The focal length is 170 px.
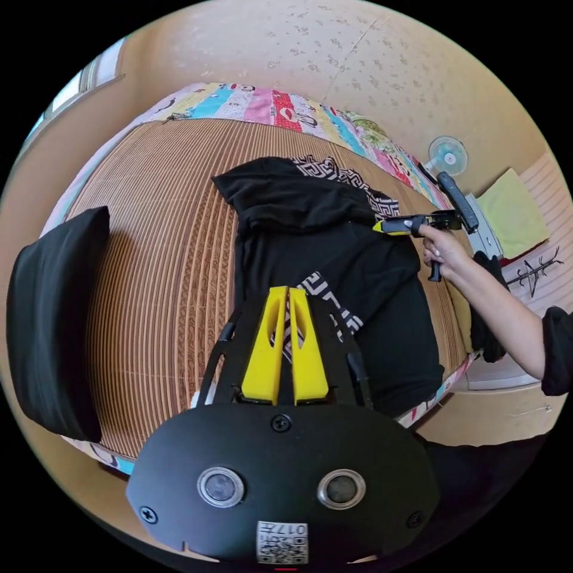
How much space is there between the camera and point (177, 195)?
0.831 ft

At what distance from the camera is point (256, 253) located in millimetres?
267

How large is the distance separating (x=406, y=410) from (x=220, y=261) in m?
0.48

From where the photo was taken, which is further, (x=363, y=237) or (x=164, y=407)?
(x=363, y=237)

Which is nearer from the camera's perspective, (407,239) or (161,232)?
(161,232)

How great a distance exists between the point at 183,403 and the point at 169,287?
6.57 inches

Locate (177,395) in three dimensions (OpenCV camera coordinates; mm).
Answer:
(-151, 140, 174)

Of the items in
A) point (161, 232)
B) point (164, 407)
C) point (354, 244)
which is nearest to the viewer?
point (164, 407)

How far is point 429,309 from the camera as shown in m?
0.37

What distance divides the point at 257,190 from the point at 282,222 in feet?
0.30

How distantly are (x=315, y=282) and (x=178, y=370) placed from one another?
24.7 centimetres

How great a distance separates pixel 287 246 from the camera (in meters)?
0.29

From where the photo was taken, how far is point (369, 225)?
0.36m

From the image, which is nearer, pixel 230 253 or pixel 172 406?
pixel 172 406

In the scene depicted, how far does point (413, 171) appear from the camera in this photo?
2.797ft

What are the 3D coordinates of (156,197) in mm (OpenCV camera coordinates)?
(-260, -188, 238)

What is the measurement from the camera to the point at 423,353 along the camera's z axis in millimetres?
319

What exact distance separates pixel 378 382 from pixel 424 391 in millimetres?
191

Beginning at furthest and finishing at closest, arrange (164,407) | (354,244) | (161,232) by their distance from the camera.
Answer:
(354,244) → (161,232) → (164,407)

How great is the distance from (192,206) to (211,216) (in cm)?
4.6

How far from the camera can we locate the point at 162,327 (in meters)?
0.19

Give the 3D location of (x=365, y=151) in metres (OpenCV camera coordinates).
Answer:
(0.392, -0.711, 0.621)

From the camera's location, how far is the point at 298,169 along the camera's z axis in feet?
1.14
